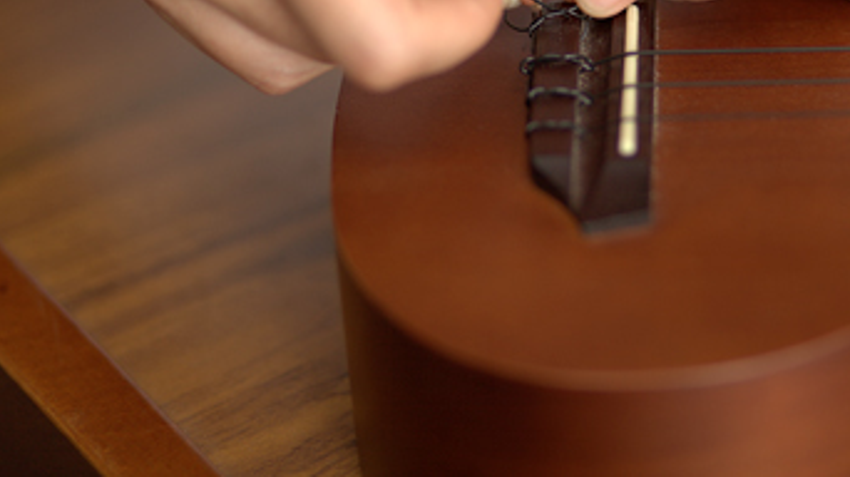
Is it the ukulele bridge or the spot at pixel (x=207, y=132) that's farther from the camera? Answer: spot at pixel (x=207, y=132)
The spot at pixel (x=456, y=85) — depth, in centimeters? Leave out the unit. Answer: 40.9
How far is the spot at pixel (x=823, y=28) from where the picture was taken, in centimeters? Leave out the unit. Answer: 42.4
please estimate depth for the spot at pixel (x=257, y=339)
Report lengths in centimeters. Leave out the unit. Answer: 42.5
